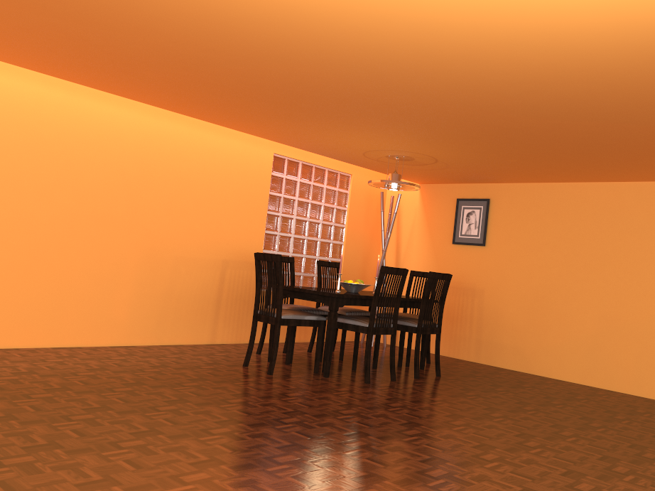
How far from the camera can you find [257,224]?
220 inches

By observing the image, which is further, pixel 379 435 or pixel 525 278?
pixel 525 278

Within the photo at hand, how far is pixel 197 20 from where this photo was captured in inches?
104

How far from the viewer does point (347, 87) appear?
3345 mm

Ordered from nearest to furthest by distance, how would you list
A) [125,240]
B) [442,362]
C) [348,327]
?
1. [348,327]
2. [125,240]
3. [442,362]

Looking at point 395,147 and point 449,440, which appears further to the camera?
point 395,147

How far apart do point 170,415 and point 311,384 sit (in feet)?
4.19

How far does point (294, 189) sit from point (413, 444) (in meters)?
3.46

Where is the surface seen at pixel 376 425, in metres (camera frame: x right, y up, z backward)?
(0.24, -0.89, -3.12)

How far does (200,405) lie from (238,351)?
1918 mm

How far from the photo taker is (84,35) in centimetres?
298

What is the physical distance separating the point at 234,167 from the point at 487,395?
275cm

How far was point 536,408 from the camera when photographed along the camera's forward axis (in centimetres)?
398

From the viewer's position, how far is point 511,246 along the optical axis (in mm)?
5813

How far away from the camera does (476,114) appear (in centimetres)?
361

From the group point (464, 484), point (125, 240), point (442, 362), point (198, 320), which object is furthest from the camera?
point (442, 362)

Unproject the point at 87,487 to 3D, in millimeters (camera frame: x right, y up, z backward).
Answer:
(-744, -747, -1957)

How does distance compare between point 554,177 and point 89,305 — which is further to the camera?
point 554,177

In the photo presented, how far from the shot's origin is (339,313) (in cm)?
520

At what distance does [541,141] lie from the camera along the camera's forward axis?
161 inches

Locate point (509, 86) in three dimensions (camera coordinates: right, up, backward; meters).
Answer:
(0.88, 0.77, -3.03)

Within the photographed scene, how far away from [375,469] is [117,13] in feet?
6.99

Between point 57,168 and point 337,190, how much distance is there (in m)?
2.82
